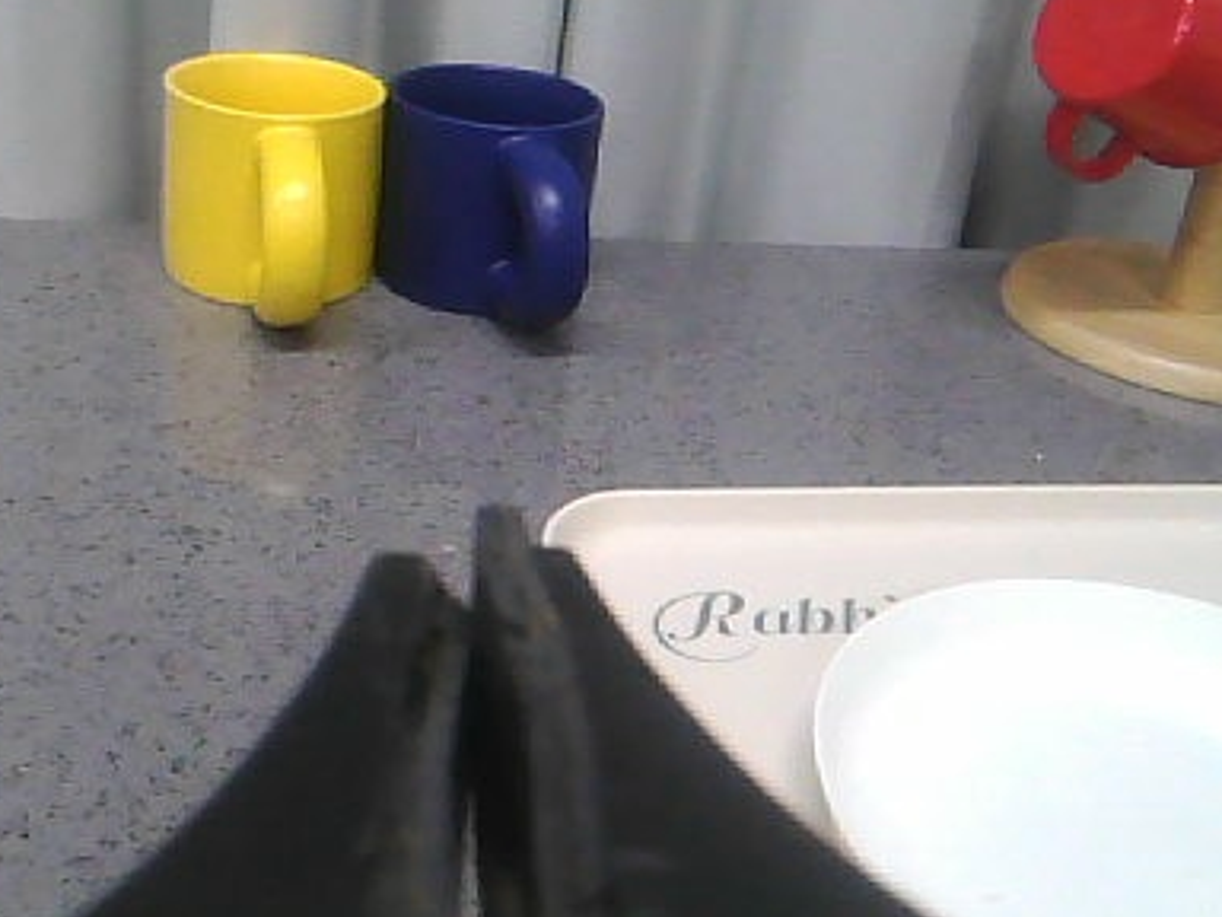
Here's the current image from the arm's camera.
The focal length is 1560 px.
[request] If the photo is cropped starting at the lower edge, would the yellow mug at <275, 132> be removed before the wooden mug tree?
[reply] No.
[request] With col = 1 - int(2 * x / width), which index would the wooden mug tree get, column 1 or column 0?
[reply] Column 0.
[request] If the robot grabbed the yellow mug at <275, 132> when it meant to grab the wooden mug tree, did it err to the right or left?
[reply] Left.
[request] Tap the blue mug at <485, 144> on its left side, camera view. Does the blue mug at <485, 144> end up farther or closer, relative to the red mug at <1166, 49>?
[reply] Closer.
[request] If the image were flipped so that left becomes right, which side of the blue mug at <485, 144> would the yellow mug at <275, 132> be on, right or left?
[reply] Right.
[request] If a printer prints this photo starting from its top edge, which of the blue mug at <485, 144> or the wooden mug tree gets printed first?
[reply] The blue mug.
